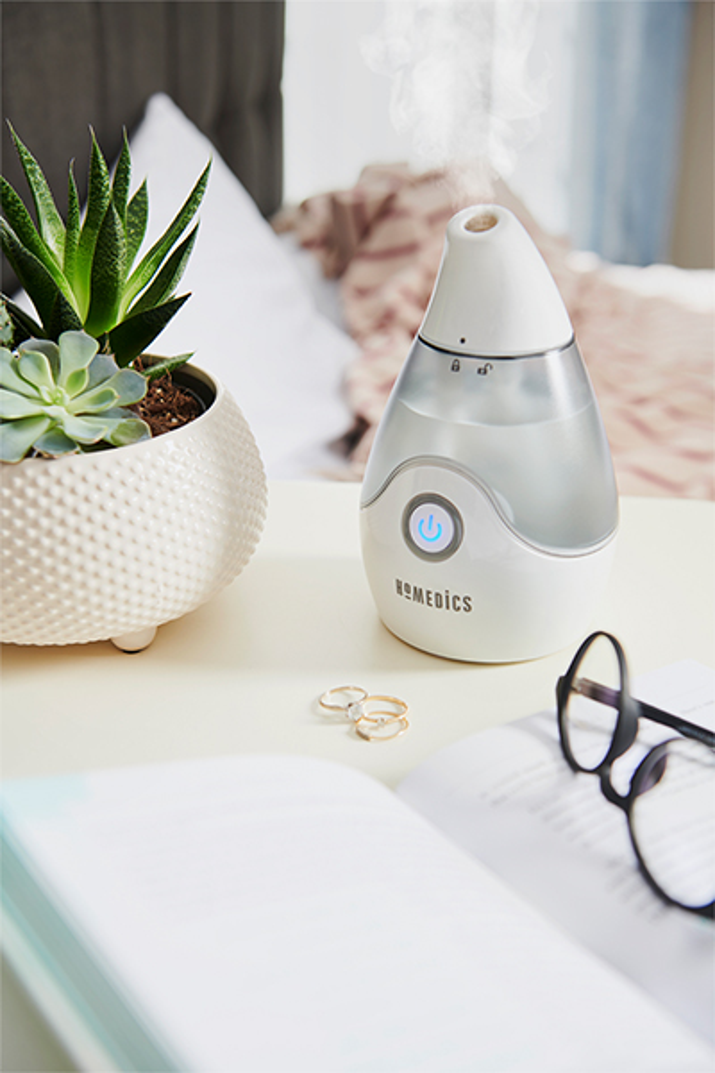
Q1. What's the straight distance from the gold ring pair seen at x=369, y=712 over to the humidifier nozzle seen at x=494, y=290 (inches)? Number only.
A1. 7.1

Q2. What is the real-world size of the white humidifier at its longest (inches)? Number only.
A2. 7.3

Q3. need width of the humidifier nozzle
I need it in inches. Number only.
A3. 2.4

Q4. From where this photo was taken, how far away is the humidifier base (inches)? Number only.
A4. 24.0

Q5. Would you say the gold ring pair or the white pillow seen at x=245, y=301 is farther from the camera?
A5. white pillow

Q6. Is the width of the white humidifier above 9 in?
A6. nope

